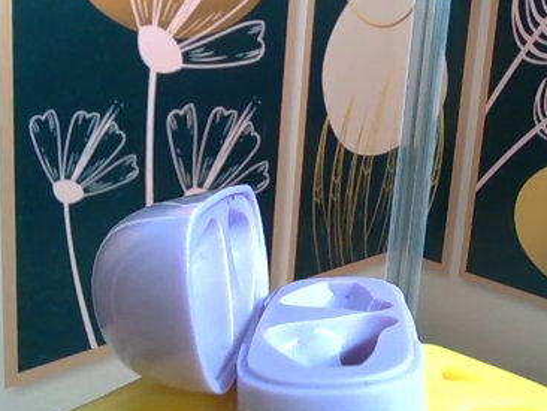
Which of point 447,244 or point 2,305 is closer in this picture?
point 2,305

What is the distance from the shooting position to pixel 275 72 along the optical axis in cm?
69.2

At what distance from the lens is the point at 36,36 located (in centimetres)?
50.4

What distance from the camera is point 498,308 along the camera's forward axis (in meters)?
0.851

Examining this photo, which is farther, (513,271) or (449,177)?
(449,177)

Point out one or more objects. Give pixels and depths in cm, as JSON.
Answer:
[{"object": "metal post", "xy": [423, 50], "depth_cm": 85.1}, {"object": "lilac charging case", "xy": [334, 395], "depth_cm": 5.6}]

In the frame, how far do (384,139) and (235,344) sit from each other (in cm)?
82.1

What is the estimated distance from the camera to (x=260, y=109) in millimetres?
689

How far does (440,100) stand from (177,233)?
86.1 centimetres

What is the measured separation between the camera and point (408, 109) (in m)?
0.883

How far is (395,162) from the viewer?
900 millimetres

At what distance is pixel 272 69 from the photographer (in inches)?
27.04

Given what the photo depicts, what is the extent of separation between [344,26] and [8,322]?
1.667ft

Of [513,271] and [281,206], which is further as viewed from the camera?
[513,271]

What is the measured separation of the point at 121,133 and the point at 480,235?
543mm

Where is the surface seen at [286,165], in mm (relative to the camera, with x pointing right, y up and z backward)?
(17, 51, -740)

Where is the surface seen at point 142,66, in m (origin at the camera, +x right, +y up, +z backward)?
(-0.126, 0.135, -0.576)

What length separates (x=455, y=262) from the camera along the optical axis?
35.32 inches
